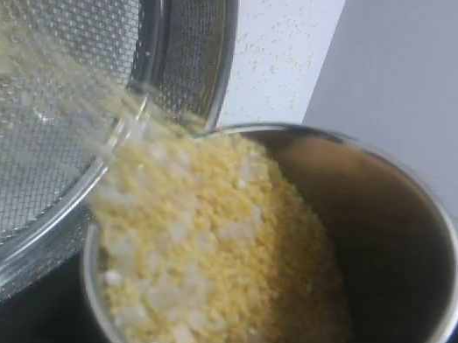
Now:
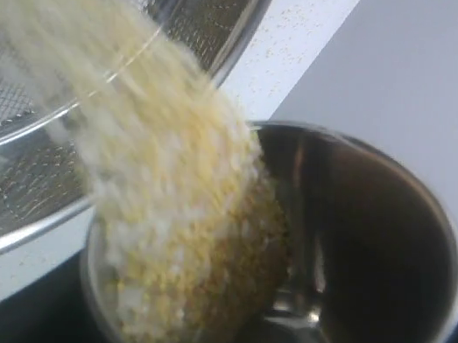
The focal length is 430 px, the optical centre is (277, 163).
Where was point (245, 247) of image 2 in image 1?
moved
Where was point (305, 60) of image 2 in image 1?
[315, 62]
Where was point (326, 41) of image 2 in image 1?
[330, 36]
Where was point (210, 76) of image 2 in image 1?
[206, 120]
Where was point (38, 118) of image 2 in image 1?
[67, 210]
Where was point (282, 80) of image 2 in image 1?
[298, 88]
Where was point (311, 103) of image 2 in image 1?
[346, 95]
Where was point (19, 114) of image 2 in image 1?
[50, 211]
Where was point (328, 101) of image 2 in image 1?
[363, 87]
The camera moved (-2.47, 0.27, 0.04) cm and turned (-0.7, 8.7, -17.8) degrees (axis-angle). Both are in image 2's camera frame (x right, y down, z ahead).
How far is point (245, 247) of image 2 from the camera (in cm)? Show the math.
Match in image 1: it moved, so can't triangulate
Estimated depth ≈ 10.5 cm
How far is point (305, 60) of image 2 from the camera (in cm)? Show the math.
Match in image 1: (315, 62)
Lens distortion: small
Corrected for the turn = (315, 62) rotated by (0.7, -8.7, 17.8) degrees = (280, 64)
Parallax in x = 280 - 305 = -25 px
Pixels from centre = 280 - 277 = 3 px
Depth = (focal length * move right - pixels from centre * move ahead) / parallax = (430 * (-2.47) - 3 * 0.04) / (-25) = (-1062.1 - 0.12) / (-25) = -1062.22 / (-25) = 42.5 cm
